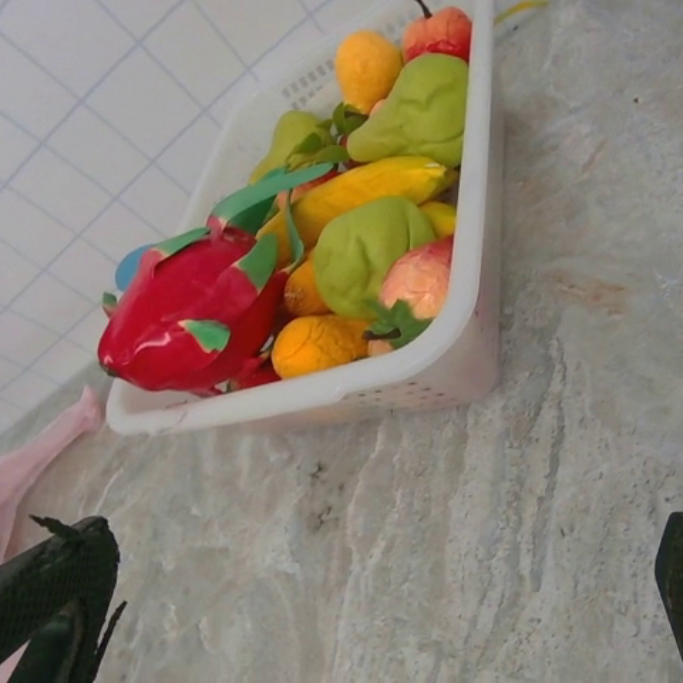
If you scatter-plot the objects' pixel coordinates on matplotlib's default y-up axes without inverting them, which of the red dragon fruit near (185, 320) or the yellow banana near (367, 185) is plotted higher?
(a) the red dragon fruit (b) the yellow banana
(a)
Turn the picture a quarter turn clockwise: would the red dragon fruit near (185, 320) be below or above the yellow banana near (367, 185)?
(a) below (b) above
(b)
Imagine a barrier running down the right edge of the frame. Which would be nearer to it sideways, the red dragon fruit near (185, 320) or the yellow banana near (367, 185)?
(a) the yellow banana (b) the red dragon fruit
(a)
